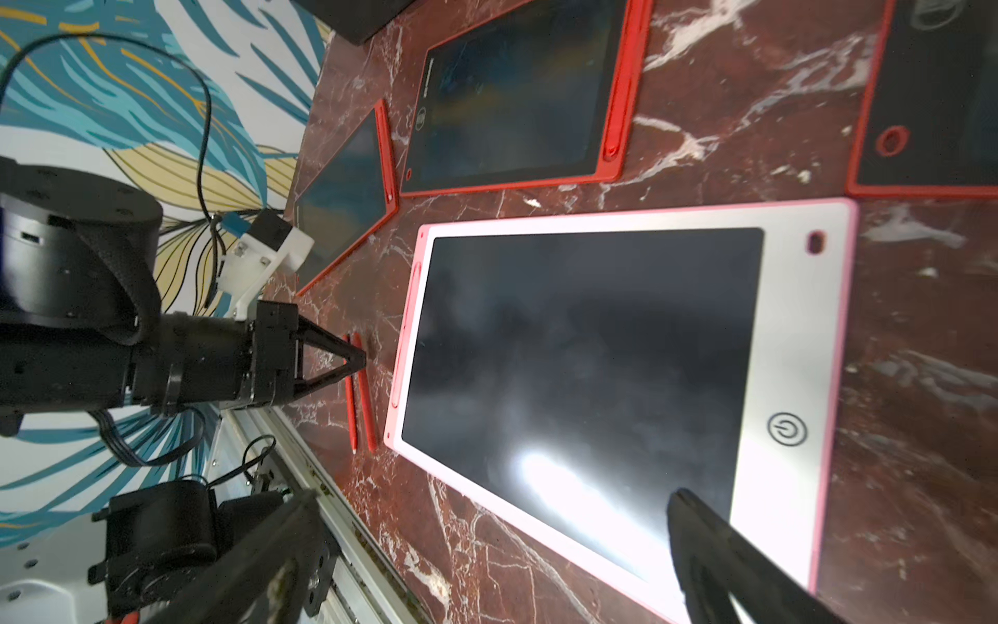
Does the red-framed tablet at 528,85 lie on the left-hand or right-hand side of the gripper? Right!
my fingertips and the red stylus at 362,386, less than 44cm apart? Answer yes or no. Yes.
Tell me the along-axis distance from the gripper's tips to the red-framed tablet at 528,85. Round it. Around 25cm to go.
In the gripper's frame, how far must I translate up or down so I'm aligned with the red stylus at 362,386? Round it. Move the gripper 13cm down.
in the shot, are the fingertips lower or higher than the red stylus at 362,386 In the shot, the fingertips appear lower than the red stylus at 362,386.
